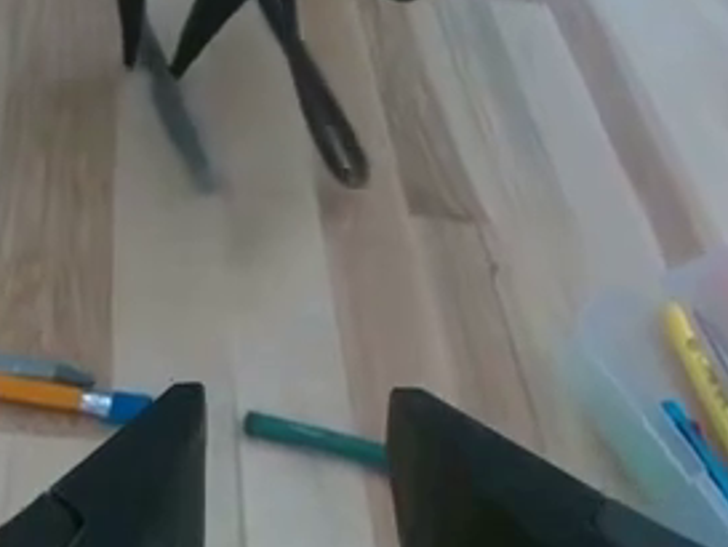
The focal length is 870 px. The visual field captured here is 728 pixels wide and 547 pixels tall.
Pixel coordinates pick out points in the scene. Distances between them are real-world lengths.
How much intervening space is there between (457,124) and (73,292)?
0.22 meters

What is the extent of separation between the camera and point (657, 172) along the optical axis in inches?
18.95

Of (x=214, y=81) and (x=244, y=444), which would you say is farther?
(x=214, y=81)

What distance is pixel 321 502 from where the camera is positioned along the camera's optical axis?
0.29 meters

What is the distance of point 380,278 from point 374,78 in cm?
12.8

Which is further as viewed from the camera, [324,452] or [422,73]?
[422,73]

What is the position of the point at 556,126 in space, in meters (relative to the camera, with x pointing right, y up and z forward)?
(0.097, 0.076, 0.472)

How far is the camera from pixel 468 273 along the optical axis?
38.3 centimetres

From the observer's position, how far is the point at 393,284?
14.25 inches

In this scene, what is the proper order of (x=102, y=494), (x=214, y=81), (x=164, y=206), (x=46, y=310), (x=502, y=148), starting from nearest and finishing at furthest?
(x=102, y=494), (x=46, y=310), (x=164, y=206), (x=214, y=81), (x=502, y=148)

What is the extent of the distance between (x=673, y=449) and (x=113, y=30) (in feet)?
0.96

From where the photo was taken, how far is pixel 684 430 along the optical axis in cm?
35.5

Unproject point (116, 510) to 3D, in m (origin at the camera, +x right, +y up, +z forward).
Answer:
(-0.020, -0.020, 0.069)

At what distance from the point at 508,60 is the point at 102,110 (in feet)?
0.78

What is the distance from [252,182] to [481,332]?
0.11m

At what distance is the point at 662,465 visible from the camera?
0.33 m

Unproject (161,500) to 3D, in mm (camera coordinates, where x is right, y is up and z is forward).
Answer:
(-17, -19, 71)

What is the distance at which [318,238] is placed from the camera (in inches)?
14.22

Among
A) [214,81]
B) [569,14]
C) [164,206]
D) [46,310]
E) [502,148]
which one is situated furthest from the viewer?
[569,14]

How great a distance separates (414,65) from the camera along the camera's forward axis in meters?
0.46

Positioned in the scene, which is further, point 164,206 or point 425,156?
point 425,156

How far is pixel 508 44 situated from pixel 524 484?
45.3cm

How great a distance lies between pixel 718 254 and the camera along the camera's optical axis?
0.40 m
